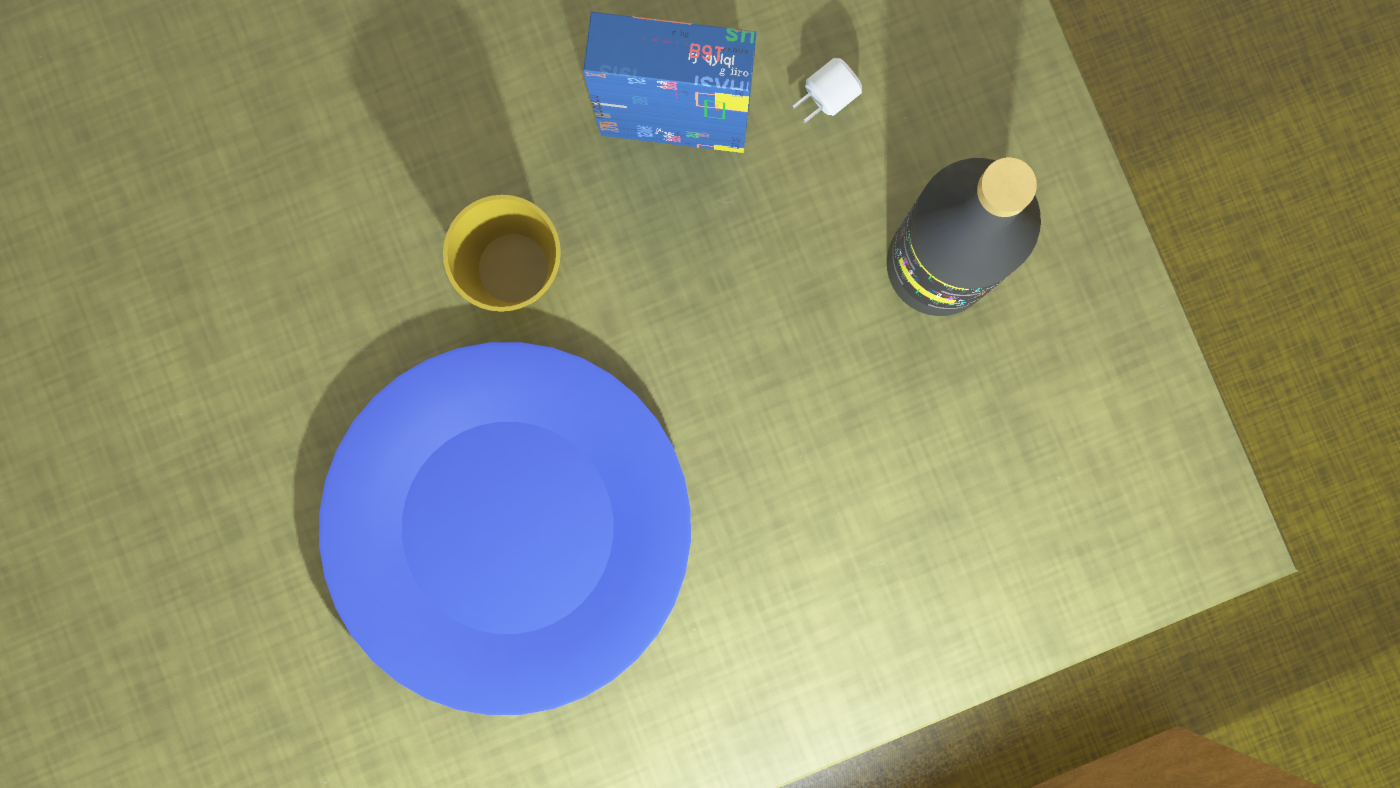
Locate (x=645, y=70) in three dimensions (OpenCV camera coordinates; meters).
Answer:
(-0.033, -0.198, 1.130)

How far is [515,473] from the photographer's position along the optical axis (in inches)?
51.05

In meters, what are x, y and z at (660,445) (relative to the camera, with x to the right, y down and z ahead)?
(-0.027, 0.036, 1.283)

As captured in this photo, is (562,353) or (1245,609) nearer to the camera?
(562,353)

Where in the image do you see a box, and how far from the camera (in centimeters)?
[669,81], 113.0 centimeters

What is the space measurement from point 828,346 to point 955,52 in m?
0.230

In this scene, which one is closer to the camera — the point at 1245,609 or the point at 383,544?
the point at 383,544

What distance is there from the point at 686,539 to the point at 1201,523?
1.186 ft

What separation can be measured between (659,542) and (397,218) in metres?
0.296

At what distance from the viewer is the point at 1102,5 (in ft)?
6.623

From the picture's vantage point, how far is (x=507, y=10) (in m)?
1.324

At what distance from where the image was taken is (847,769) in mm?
1961

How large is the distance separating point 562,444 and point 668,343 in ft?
0.339

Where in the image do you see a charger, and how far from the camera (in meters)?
[832,88], 1.292 meters

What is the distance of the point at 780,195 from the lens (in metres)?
1.314

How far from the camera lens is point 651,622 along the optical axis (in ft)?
4.181

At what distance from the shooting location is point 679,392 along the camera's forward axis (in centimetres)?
130.4

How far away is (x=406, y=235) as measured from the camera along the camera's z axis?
131.3 cm
